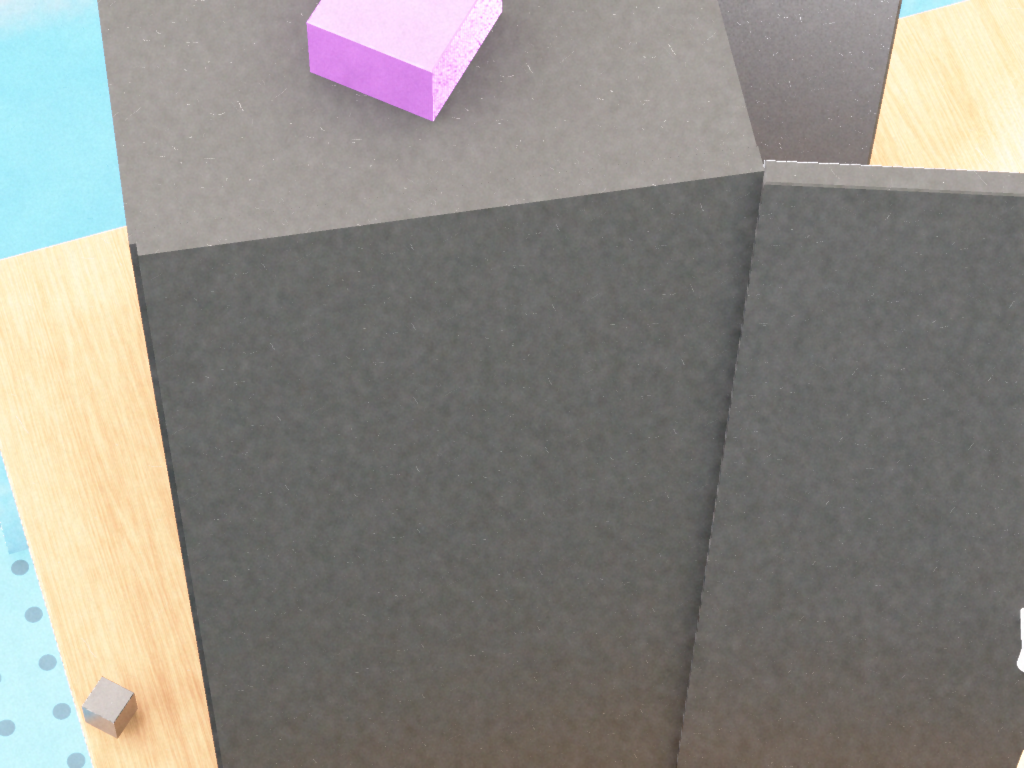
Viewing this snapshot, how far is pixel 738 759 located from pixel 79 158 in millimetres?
827

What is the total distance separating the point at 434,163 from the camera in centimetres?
139.3

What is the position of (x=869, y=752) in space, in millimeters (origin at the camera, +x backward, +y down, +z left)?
(-1921, 239, -232)

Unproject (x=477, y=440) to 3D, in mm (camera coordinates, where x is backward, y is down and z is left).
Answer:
(-1559, 30, 18)

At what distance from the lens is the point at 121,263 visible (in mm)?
2211

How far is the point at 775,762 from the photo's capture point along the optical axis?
76.40 inches

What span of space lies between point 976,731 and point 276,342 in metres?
0.649

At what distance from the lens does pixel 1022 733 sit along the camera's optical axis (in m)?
1.885

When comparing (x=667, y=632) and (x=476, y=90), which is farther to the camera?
(x=667, y=632)

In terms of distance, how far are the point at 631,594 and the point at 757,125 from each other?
1.382 feet

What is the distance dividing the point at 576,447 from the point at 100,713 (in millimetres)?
545

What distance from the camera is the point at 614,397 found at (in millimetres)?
1546

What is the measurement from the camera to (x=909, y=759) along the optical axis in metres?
1.927

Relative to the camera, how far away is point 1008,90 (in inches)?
90.84

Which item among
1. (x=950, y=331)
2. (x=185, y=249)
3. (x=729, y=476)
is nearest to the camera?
(x=185, y=249)

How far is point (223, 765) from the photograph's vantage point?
1846 mm

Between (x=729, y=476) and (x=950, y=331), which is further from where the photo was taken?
(x=729, y=476)
